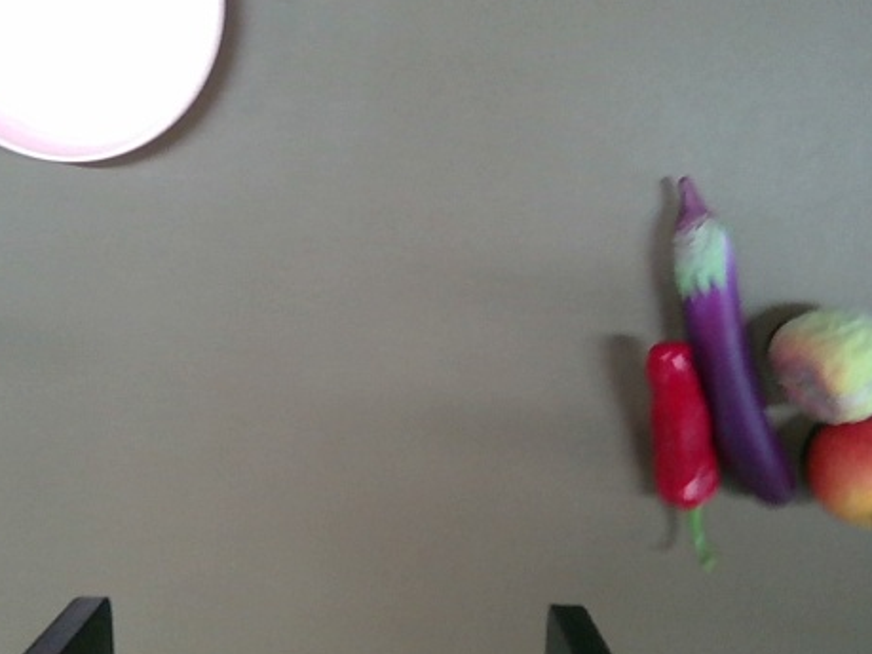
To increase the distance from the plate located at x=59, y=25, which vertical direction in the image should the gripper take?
Down
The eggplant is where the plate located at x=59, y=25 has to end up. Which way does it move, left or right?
Right
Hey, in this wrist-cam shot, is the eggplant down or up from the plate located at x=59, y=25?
Down
